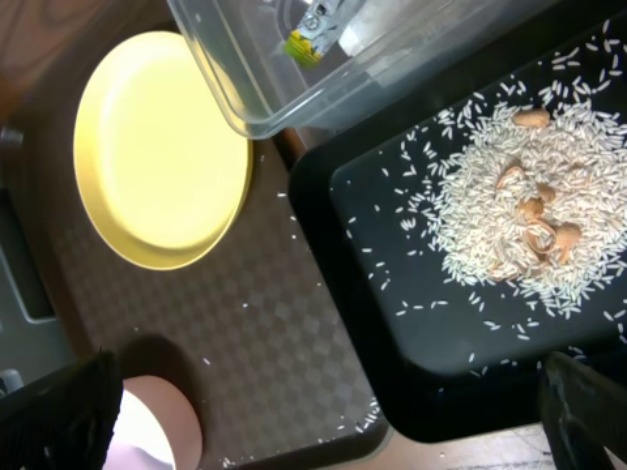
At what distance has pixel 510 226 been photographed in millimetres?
243

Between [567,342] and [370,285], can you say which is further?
[370,285]

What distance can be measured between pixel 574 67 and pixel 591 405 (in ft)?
0.68

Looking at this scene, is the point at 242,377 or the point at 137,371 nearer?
the point at 242,377

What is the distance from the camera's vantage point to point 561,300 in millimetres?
236

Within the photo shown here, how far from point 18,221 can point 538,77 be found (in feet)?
1.59

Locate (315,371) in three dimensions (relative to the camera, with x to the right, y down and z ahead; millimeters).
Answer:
(2, 101, 313)

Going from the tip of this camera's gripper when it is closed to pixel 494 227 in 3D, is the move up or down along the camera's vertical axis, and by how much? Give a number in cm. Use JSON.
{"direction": "up", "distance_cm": 3.9}

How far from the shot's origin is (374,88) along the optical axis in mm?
220

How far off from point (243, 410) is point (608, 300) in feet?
0.89

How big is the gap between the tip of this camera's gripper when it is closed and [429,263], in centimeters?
18.7

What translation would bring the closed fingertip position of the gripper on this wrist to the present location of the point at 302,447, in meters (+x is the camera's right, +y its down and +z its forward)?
(-0.010, 0.129, 0.231)

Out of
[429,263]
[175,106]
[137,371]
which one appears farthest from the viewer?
[137,371]

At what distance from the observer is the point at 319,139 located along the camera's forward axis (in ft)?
0.95

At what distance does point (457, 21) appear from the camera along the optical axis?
18.1 cm

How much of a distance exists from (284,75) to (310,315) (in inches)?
6.74

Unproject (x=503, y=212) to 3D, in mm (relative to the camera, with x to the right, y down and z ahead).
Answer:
(111, -13, 244)

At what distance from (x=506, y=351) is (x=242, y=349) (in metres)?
0.20

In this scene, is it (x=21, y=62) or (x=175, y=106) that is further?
(x=21, y=62)

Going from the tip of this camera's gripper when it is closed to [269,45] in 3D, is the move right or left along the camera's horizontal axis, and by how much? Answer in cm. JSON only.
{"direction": "left", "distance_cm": 3.3}

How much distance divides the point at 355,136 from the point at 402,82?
0.04 m

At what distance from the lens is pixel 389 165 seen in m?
0.27

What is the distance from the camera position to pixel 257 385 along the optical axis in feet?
1.11

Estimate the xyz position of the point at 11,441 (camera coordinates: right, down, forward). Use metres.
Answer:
(-0.046, 0.032, 0.066)

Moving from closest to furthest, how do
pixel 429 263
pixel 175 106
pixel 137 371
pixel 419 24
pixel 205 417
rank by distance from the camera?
pixel 419 24 → pixel 429 263 → pixel 175 106 → pixel 205 417 → pixel 137 371

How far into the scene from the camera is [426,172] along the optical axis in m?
0.26

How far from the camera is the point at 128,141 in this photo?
368mm
